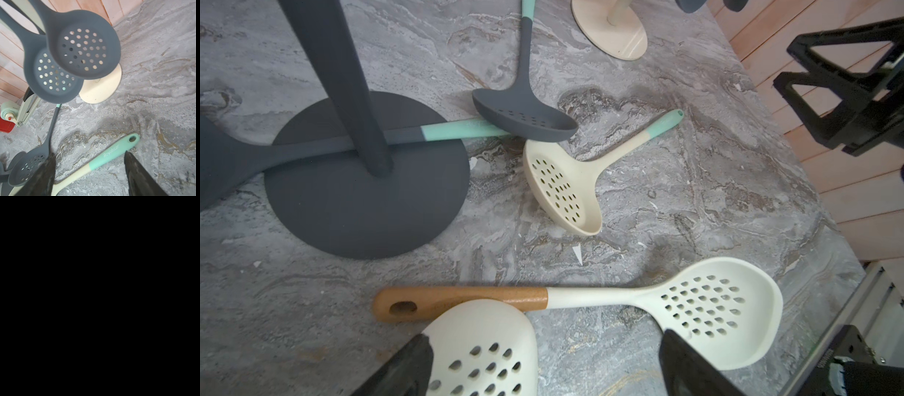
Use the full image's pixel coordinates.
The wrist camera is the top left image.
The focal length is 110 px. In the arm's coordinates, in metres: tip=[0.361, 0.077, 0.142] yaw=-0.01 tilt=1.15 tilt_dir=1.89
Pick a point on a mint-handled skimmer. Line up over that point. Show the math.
Mint-handled skimmer: at (112, 152)
Going straight down, the gripper lands at: (136, 166)
Gap right in the picture ≈ -0.034 m
Gap up in the picture ≈ 0.020 m
Picture right, in the arm's axes = (cos(yaw), sin(yaw)) = (cos(-0.01), sin(-0.01)) = (1.000, -0.010)
Picture up, in the arm's axes = (-sin(yaw), cos(yaw)) = (0.010, 1.000)
Move = gap right × picture right + gap up × picture up = -0.034 × (1.000, -0.010) + 0.020 × (0.010, 1.000) = (-0.034, 0.020) m
Target = tip + move = (0.361, 0.077) + (-0.034, 0.020) = (0.327, 0.097) m
Length of the move = √((-0.034)² + 0.020²) = 0.039 m
Lined up before the move (within 0.02 m)? 0.039 ≥ 0.02, so no
